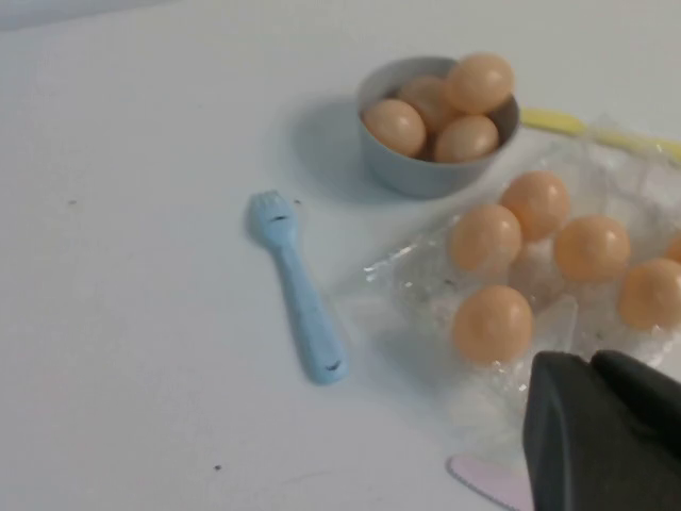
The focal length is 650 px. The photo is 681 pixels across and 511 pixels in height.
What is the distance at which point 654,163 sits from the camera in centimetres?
51.5

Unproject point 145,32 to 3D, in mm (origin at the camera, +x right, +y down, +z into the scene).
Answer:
(-185, -215, 612)

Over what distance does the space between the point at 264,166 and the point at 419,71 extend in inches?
5.62

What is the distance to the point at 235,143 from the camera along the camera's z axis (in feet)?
1.709

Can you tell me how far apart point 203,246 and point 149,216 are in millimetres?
50

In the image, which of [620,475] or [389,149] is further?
[389,149]

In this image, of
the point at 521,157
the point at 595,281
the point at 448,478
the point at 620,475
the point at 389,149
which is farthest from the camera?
the point at 521,157

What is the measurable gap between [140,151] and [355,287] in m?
0.212

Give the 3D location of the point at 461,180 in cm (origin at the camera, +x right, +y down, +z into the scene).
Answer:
(8.5, -5.8, 46.3)

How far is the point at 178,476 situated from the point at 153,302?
118 millimetres

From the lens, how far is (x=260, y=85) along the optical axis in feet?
1.864

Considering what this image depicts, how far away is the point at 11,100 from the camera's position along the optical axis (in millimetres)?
545

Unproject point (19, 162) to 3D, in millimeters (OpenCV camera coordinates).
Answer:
(-247, -76, 500)

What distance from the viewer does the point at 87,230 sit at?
1.507 feet

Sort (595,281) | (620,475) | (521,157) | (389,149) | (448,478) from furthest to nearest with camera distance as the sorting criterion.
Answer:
(521,157) > (389,149) > (595,281) > (448,478) > (620,475)

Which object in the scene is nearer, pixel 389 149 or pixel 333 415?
pixel 333 415

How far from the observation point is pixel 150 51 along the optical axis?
594 mm

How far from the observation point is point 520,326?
1.160 feet

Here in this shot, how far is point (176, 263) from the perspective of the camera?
1.454 ft

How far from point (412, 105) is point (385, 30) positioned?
0.175 metres

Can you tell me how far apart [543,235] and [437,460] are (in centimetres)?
16.1

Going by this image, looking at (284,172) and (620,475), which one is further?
(284,172)

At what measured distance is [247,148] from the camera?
51.8 centimetres
